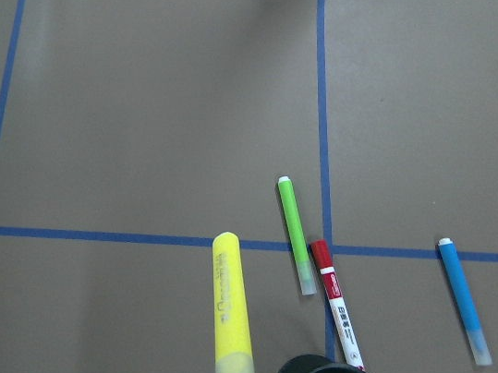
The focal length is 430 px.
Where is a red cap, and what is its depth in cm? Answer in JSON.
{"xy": [321, 256], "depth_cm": 47.3}
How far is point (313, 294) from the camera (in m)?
0.475
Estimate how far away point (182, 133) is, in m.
0.522
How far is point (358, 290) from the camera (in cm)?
47.6
